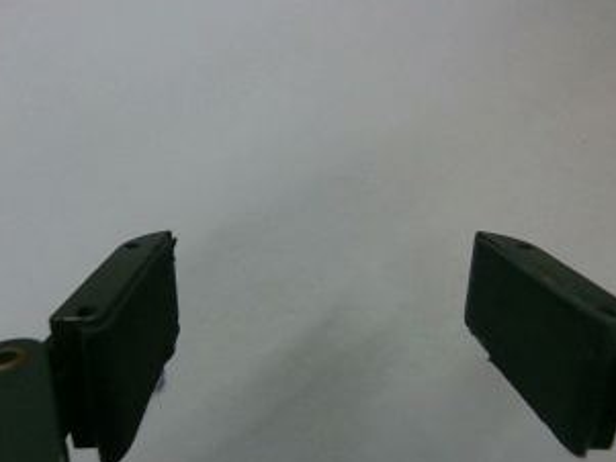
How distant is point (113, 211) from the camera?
0.569ft

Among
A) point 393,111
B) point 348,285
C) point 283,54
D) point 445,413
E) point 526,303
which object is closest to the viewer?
point 526,303

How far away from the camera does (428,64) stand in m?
0.198

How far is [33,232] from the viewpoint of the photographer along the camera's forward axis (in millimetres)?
172

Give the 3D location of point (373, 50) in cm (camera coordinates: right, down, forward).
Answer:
(3.0, -8.4, 20.7)

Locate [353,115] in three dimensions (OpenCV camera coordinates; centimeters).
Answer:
(1.9, -4.8, 18.7)

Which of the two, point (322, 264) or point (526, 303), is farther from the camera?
point (322, 264)

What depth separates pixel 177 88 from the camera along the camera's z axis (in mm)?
208

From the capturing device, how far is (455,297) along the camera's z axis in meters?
0.142

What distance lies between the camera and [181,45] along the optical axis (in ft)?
0.739

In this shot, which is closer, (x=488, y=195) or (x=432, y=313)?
(x=432, y=313)

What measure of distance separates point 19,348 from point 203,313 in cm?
8.4

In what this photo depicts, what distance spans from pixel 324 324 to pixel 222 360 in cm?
3.4

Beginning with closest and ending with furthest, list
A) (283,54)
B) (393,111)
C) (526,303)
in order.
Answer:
(526,303) → (393,111) → (283,54)

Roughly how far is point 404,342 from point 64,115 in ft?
0.608

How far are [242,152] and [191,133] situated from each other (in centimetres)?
2.7

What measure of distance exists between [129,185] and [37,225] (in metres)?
0.040

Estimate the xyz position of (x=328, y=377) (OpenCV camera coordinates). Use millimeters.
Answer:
(6, 43, 132)

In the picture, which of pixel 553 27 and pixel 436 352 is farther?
pixel 553 27

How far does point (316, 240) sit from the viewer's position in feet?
0.516

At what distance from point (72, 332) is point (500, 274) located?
0.256 feet

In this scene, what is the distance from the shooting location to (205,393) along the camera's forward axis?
13.3cm

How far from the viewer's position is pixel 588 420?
2.81 inches
